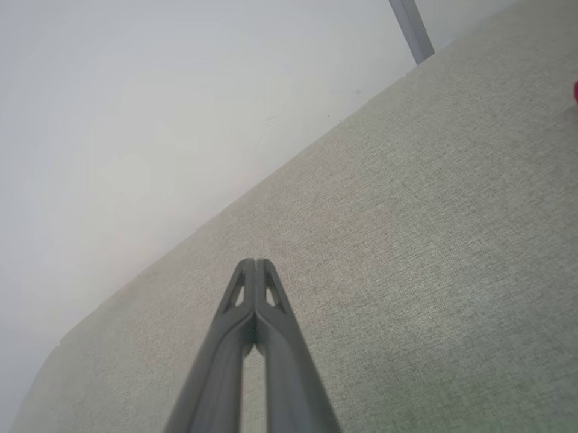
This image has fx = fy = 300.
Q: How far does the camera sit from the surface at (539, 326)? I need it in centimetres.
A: The depth is 14.4 cm.
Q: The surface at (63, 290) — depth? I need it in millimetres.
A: The camera is 615 mm from the surface at (63, 290).
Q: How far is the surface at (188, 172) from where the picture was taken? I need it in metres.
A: Close to 0.592 m.
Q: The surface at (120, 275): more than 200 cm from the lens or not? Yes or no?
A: No
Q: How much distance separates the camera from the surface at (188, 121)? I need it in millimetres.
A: Approximately 544 mm.
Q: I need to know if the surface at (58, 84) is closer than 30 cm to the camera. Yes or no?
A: No
